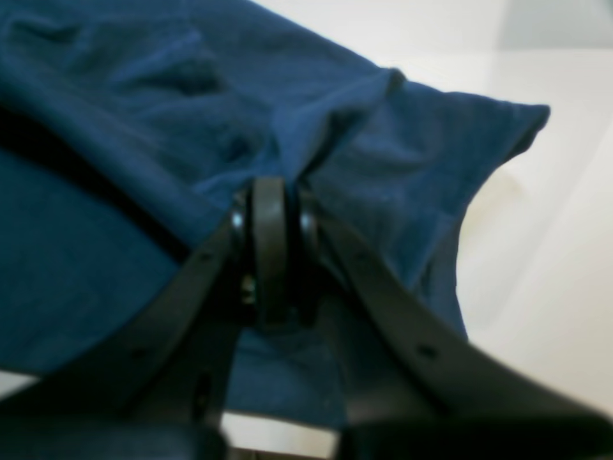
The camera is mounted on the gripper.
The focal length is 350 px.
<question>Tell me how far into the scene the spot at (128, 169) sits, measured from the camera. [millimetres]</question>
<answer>The spot at (128, 169) sits about 139 mm away.</answer>
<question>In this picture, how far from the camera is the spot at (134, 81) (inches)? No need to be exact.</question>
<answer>I'd estimate 6 in.</answer>
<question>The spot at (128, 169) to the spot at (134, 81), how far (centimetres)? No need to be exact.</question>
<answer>Approximately 4 cm.</answer>
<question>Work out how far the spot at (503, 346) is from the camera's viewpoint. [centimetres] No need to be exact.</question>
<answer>Depth: 25 cm.</answer>
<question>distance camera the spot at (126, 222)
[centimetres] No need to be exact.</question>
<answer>About 15 cm from the camera.</answer>
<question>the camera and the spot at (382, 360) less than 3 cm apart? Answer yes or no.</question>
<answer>no</answer>
